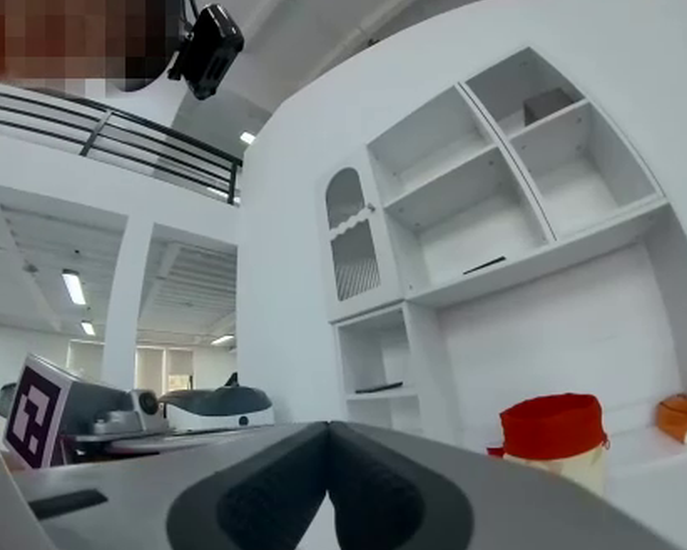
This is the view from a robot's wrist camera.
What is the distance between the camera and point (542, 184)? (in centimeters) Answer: 65.4 cm
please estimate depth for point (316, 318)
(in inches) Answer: 48.5 in
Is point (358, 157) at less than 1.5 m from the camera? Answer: Yes
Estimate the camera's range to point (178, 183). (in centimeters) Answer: 235.4 cm
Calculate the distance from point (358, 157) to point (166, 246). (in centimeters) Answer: 208.2 cm
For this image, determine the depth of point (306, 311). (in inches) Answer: 50.9 in
